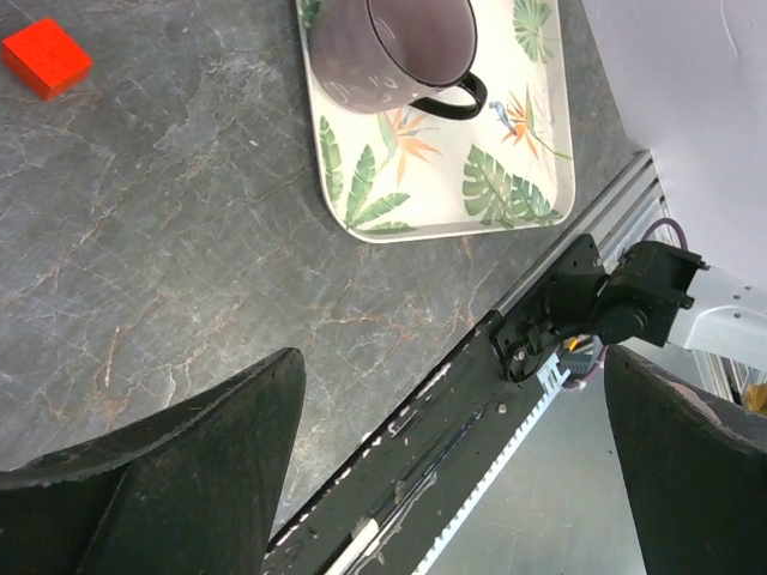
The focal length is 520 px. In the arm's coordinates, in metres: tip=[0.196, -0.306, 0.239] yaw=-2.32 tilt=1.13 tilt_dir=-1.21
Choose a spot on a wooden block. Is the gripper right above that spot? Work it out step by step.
Wooden block: pixel (42, 54)
Where the gripper would land: (201, 338)
Gap right in the picture ≈ -0.083 m
Gap up in the picture ≈ 0.140 m
Picture right, in the arm's axes = (cos(yaw), sin(yaw)) = (cos(-2.32), sin(-2.32)) = (-0.681, -0.732)
Picture up, in the arm's axes = (-sin(yaw), cos(yaw)) = (0.732, -0.681)
Move = gap right · picture right + gap up · picture up = -0.083 · (-0.681, -0.732) + 0.140 · (0.732, -0.681) = (0.159, -0.035) m
Goal = tip + move = (0.196, -0.306) + (0.159, -0.035) = (0.355, -0.341) m
Length of the move = √(0.159² + (-0.035)²) = 0.163 m
Lined up (within 0.02 m)? 0.163 ≥ 0.02, so no
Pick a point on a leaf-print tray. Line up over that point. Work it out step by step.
Leaf-print tray: pixel (427, 176)
Where the gripper would land: (201, 338)
Gap right in the picture ≈ 0.173 m
Gap up in the picture ≈ 0.131 m
Picture right, in the arm's axes = (cos(yaw), sin(yaw)) = (cos(-2.32), sin(-2.32)) = (-0.681, -0.732)
Picture up, in the arm's axes = (-sin(yaw), cos(yaw)) = (0.732, -0.681)
Move = gap right · picture right + gap up · picture up = 0.173 · (-0.681, -0.732) + 0.131 · (0.732, -0.681) = (-0.022, -0.216) m
Goal = tip + move = (0.196, -0.306) + (-0.022, -0.216) = (0.174, -0.522) m
Length of the move = √((-0.022)² + (-0.216)²) = 0.217 m
Lined up before moving (within 0.02 m)? 0.217 ≥ 0.02, so no
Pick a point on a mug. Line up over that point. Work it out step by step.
Mug: pixel (420, 47)
Where the gripper would land: (201, 338)
Gap right in the picture ≈ 0.132 m
Gap up in the picture ≈ 0.213 m
Picture right, in the arm's axes = (cos(yaw), sin(yaw)) = (cos(-2.32), sin(-2.32)) = (-0.681, -0.732)
Picture up, in the arm's axes = (-sin(yaw), cos(yaw)) = (0.732, -0.681)
Move = gap right · picture right + gap up · picture up = 0.132 · (-0.681, -0.732) + 0.213 · (0.732, -0.681) = (0.066, -0.242) m
Goal = tip + move = (0.196, -0.306) + (0.066, -0.242) = (0.262, -0.548) m
Length of the move = √(0.066² + (-0.242)²) = 0.251 m
Lined up before moving (within 0.02 m)? 0.251 ≥ 0.02, so no
